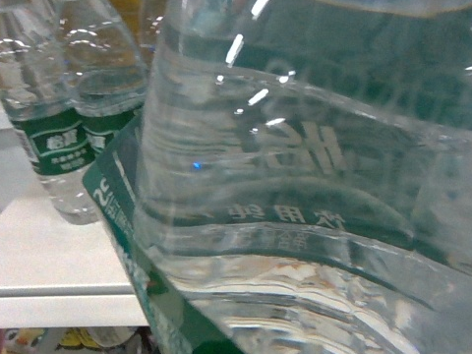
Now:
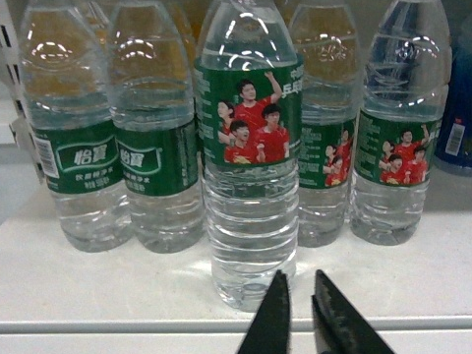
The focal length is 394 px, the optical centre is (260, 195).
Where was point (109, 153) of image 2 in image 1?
[80, 137]
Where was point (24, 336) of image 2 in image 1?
[20, 299]
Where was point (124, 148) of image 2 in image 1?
[87, 133]
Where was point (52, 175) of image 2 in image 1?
[33, 160]
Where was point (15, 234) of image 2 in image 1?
[21, 211]
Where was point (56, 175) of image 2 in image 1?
[36, 160]
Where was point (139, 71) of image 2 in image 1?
[88, 59]
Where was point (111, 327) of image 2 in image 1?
[90, 290]
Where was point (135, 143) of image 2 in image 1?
[94, 126]
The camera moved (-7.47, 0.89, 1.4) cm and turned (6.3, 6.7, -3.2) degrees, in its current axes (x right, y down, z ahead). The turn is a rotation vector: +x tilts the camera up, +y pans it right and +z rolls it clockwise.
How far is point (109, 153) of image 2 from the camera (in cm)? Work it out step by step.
Match in image 1: (80, 137)
Lens distortion: small
Corrected for the turn = (80, 137) rotated by (-6.3, -6.7, 3.2) degrees = (26, 167)
Parallax in x = 26 - 109 = -83 px
Pixels from centre = 26 - 260 = -234 px
Depth = (focal length * move right - pixels from centre * move ahead) / parallax = (394 * (-7.47) - (-234) * 1.4) / (-83) = (-2943.18 - (-327.6)) / (-83) = -2615.58 / (-83) = 31.5 cm
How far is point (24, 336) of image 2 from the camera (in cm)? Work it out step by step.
Match in image 1: (20, 299)
Lens distortion: small
Corrected for the turn = (20, 299) rotated by (-6.3, -6.7, 3.2) degrees = (-67, 342)
Parallax in x = -67 - 24 = -91 px
Pixels from centre = -67 - 260 = -327 px
Depth = (focal length * move right - pixels from centre * move ahead) / parallax = (394 * (-7.47) - (-327) * 1.4) / (-91) = (-2943.18 - (-457.8)) / (-91) = -2485.38 / (-91) = 27.3 cm
